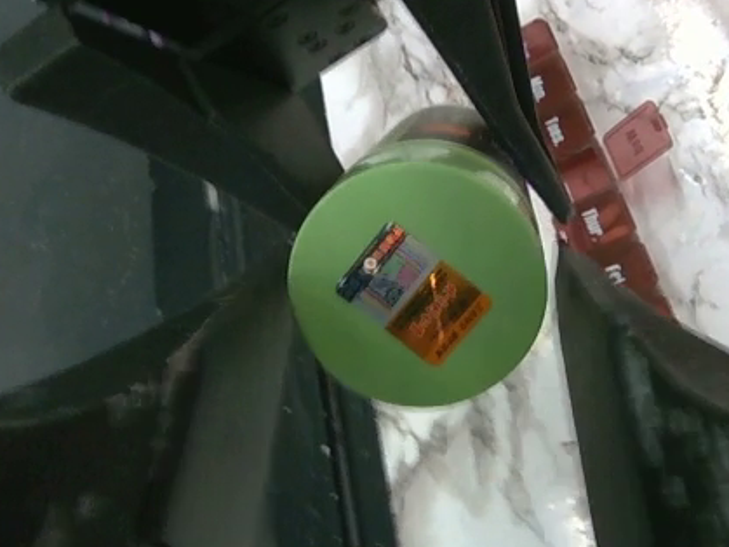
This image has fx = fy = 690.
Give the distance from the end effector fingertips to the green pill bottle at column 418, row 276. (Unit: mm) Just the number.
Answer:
21
